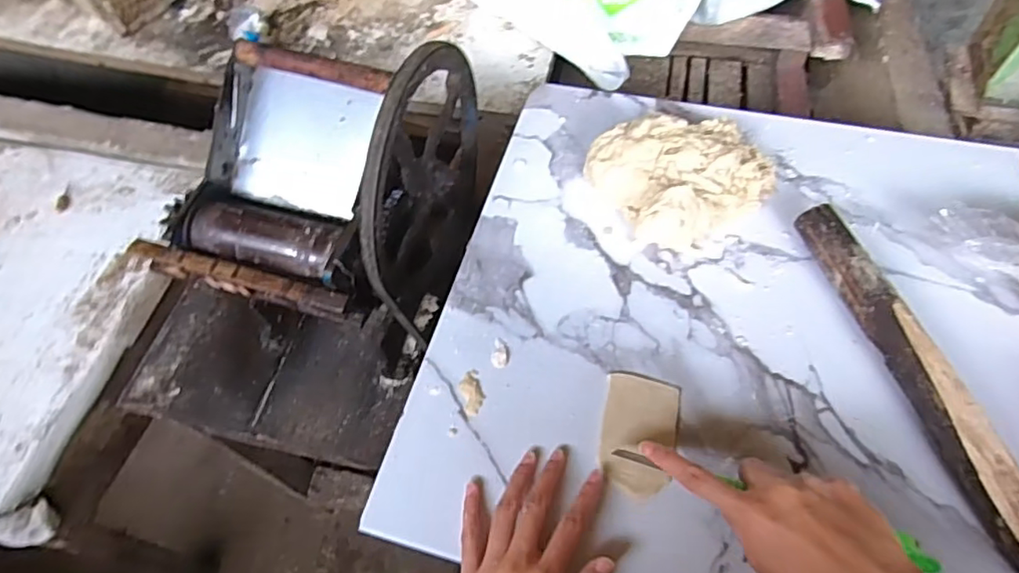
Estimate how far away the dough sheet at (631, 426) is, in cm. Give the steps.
Edges: (648, 377), (630, 495)
Actual size ≈ 9.0 cm
Size in pixels = √((648 − 630)² + (495 − 377)²) = 119 px
Focal length ≈ 600 px
Distance = focal length × actual size / size in pixels = 600 × 9.0 / 119 = 45.4 cm
